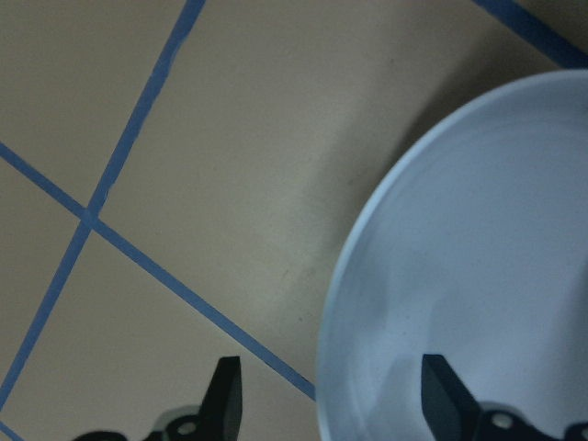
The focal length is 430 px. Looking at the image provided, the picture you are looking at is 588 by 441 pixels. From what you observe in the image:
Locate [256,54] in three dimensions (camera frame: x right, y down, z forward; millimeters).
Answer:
(-21, -90, 230)

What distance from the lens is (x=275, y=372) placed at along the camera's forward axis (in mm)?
283

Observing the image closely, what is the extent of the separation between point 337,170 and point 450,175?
71mm

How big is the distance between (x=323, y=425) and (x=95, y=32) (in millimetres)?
244

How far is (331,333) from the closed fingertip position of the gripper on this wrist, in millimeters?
16

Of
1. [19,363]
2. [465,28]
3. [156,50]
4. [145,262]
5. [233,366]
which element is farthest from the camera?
[19,363]

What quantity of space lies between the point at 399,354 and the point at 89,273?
21.9cm

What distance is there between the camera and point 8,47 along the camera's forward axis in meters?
0.267

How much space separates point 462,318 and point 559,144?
3.49 inches

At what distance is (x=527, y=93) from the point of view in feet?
0.476

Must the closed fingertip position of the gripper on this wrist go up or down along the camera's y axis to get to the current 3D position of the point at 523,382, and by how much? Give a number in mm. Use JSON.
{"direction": "down", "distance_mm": 21}

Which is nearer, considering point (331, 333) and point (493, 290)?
point (331, 333)

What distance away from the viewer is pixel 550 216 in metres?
0.189

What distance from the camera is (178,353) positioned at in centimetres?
29.9

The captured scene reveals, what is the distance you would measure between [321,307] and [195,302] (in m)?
0.085

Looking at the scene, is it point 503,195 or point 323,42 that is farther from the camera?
point 323,42

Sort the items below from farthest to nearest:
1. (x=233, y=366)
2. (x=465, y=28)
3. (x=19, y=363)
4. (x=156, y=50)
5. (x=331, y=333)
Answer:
(x=19, y=363)
(x=156, y=50)
(x=465, y=28)
(x=331, y=333)
(x=233, y=366)

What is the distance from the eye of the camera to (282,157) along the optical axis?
241mm

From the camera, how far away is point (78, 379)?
33.1 centimetres

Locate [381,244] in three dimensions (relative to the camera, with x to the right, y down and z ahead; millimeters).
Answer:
(37, 10, 185)

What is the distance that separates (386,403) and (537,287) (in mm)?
90

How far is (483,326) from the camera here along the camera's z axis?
20.7cm

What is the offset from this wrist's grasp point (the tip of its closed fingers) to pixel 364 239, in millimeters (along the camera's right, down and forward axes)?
(15, -51, 12)

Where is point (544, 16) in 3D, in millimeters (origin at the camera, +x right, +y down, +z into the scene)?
(112, -93, 192)

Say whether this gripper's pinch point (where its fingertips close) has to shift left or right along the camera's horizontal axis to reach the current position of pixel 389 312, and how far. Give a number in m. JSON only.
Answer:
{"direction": "right", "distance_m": 0.031}

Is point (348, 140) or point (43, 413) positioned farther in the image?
point (43, 413)

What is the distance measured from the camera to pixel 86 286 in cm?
30.3
